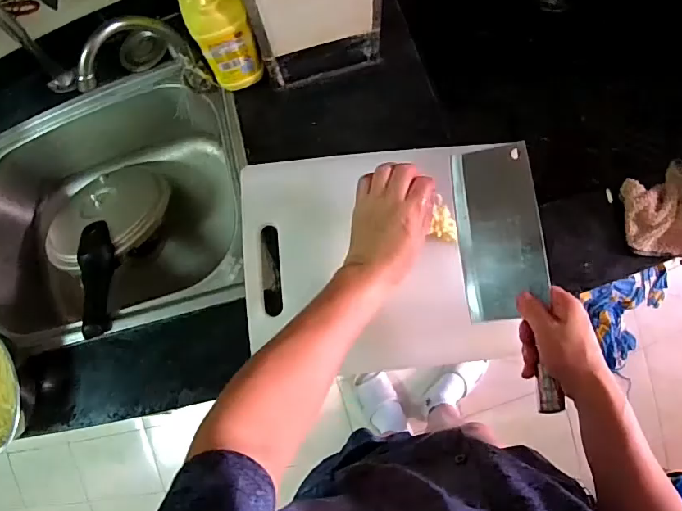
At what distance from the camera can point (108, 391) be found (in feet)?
2.04

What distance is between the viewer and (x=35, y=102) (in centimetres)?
81.9

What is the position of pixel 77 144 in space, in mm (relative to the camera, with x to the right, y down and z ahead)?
(-473, -196, 796)

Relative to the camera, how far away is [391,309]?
1.949 ft

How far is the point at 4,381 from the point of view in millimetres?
559

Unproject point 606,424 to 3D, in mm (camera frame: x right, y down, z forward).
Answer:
(242, 156, 397)

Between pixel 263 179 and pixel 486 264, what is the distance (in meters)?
0.30

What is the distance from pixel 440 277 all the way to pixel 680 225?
1.183ft

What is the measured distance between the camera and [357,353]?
0.60m

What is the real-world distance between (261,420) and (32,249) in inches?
28.95

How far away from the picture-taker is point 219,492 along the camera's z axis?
0.30m

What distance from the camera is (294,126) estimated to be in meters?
0.72

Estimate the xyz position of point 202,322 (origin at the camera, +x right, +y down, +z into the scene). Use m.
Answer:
(-0.177, 0.085, 0.622)

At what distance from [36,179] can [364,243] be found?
2.199 ft

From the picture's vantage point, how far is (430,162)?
57.9 centimetres

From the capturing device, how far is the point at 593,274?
2.009 ft

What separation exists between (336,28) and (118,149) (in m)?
0.51
